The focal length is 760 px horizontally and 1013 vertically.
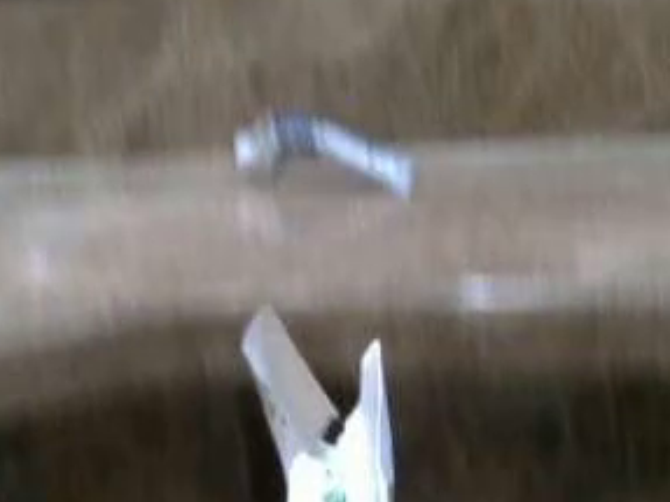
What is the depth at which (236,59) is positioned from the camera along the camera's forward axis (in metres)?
0.730

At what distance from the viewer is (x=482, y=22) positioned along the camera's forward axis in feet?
2.275

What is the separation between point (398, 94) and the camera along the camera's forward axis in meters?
0.713

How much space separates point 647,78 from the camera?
0.677 meters

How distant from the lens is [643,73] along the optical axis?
26.69 inches

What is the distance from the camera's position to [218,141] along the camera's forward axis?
747 millimetres

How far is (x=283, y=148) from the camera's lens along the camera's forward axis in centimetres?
61.9

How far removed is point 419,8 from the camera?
27.55 inches
